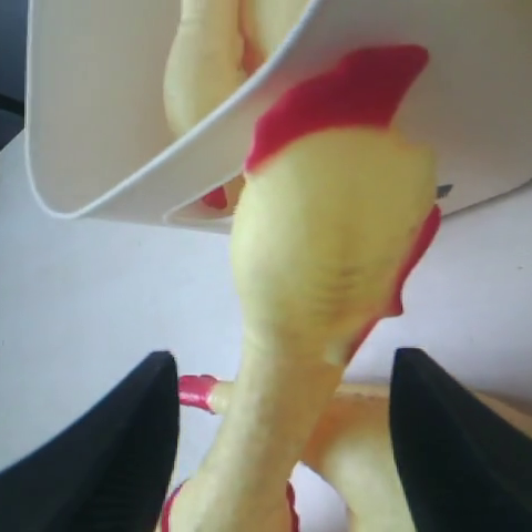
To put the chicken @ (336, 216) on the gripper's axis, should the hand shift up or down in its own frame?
up
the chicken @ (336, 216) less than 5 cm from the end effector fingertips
yes
